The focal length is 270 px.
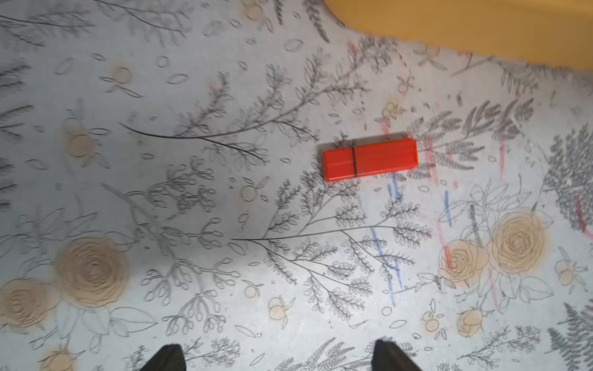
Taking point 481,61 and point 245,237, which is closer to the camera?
point 245,237

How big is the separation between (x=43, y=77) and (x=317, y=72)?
146 millimetres

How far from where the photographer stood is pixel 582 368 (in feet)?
0.629

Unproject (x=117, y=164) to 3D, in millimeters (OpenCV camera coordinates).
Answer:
(-98, -11, 140)

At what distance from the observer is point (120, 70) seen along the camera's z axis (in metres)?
0.139

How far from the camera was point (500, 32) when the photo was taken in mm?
139

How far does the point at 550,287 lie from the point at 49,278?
1.002 ft

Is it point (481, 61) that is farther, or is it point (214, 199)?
point (481, 61)

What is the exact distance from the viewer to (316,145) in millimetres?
160

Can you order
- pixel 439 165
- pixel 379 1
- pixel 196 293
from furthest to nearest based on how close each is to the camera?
1. pixel 439 165
2. pixel 196 293
3. pixel 379 1

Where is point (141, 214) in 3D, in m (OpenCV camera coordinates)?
(-0.087, 0.015, 0.143)

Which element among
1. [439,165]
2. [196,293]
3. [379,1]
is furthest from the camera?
[439,165]

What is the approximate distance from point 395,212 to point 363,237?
0.024 m

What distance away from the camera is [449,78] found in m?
0.173

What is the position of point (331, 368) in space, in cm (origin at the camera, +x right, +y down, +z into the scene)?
(2.1, 10.6, 16.3)

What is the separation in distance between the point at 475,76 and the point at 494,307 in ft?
0.446

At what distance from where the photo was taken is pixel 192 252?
148 mm

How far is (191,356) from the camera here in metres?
0.149

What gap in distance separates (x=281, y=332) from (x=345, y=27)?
0.561 feet

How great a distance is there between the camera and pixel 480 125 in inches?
6.94

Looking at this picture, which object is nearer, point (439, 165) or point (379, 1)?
point (379, 1)

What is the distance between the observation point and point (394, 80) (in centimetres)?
16.7

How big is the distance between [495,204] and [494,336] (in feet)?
0.263
